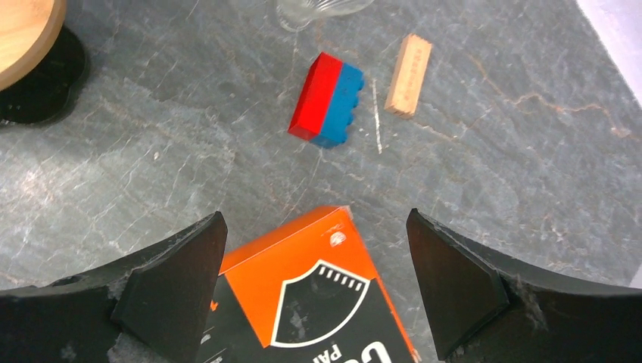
Could you work out the distance between the orange-and-black cardboard carton @ (301,306) and the wooden block @ (411,66)? Use metres. Use a full sentence.
distance from the orange-and-black cardboard carton @ (301,306) to the wooden block @ (411,66) is roughly 0.228m
How long do you think the wooden block @ (411,66) is? Use metres. Use a full sentence.
The actual length of the wooden block @ (411,66) is close to 0.077m.
To grasp the wooden block @ (411,66), what opening width is needed? Use metres. Use a full sentence.
For the wooden block @ (411,66), the width is 0.027m.
Which is nearest the camera out of the wooden block @ (411,66) and the orange-and-black cardboard carton @ (301,306)? Use a full sentence.
In the depth comparison of the wooden block @ (411,66) and the orange-and-black cardboard carton @ (301,306), the closer one is the orange-and-black cardboard carton.
